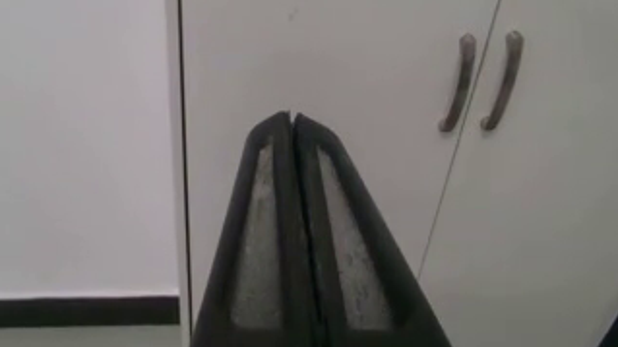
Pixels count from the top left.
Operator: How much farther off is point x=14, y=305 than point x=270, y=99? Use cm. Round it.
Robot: 50 centimetres.
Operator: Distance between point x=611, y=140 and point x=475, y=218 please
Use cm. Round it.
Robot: 14 centimetres.
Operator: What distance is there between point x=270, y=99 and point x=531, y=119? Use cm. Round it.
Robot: 23 centimetres.
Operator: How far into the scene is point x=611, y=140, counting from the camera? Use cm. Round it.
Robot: 59 centimetres.
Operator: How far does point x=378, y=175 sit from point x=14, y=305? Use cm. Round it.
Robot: 72 centimetres.
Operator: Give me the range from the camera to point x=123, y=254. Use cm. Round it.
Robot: 97 centimetres.
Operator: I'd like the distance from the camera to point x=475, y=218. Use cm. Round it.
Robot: 63 centimetres.
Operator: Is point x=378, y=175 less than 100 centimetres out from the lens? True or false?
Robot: True.
